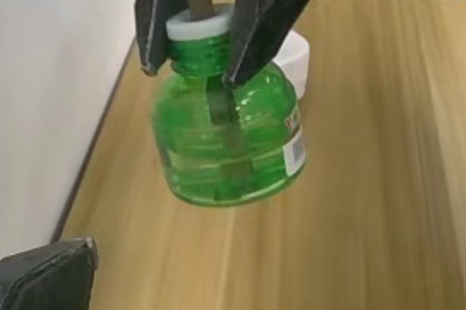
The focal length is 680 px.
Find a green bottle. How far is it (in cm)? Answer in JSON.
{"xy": [228, 141], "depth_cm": 19.0}
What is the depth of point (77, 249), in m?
0.099
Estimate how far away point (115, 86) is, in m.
0.502
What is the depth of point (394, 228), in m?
0.414
